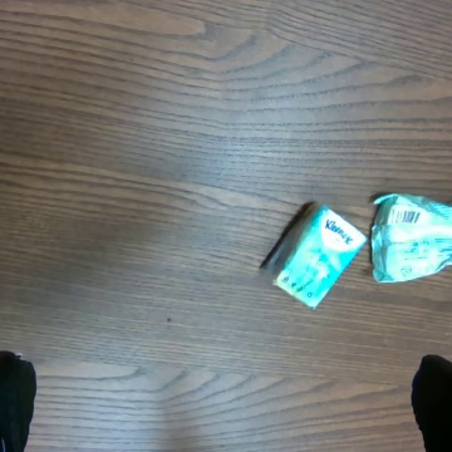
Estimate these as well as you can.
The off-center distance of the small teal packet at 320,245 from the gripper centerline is 80 mm to the right.
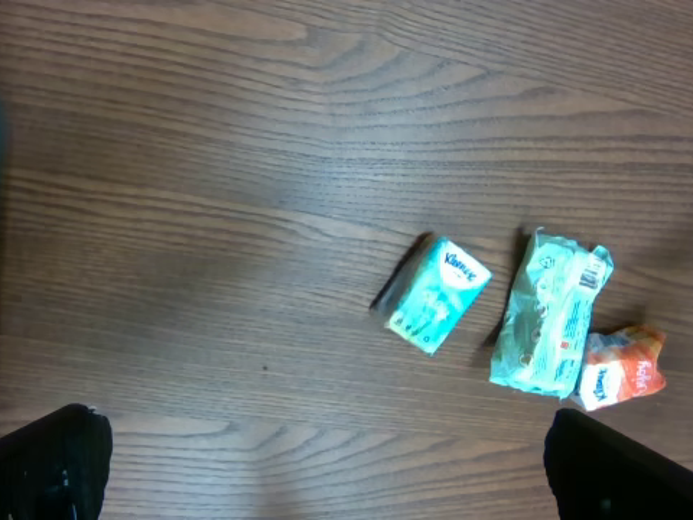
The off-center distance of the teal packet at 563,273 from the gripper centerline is 176 mm to the right.
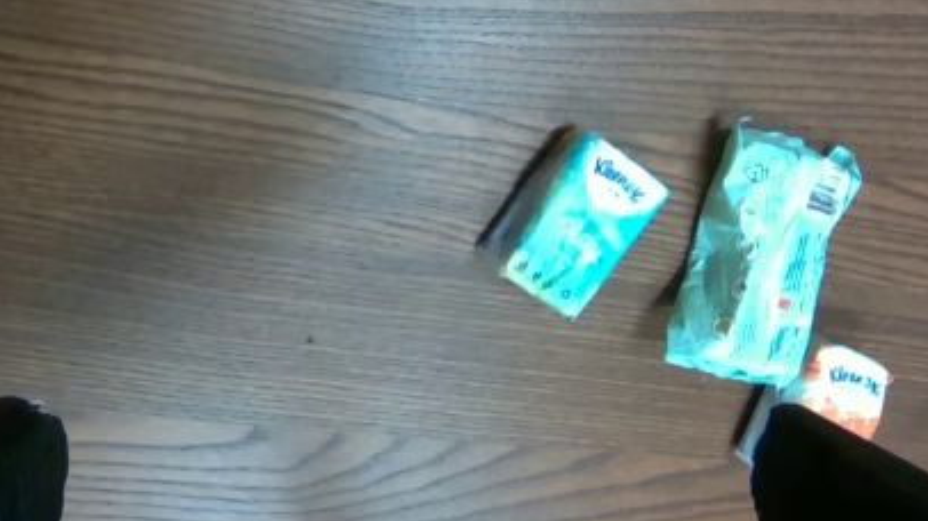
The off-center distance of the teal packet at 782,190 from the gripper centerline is 176 mm to the right.
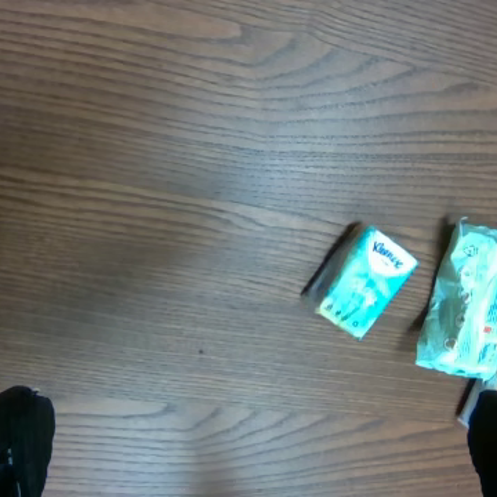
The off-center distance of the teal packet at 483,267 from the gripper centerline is 174 mm to the right.
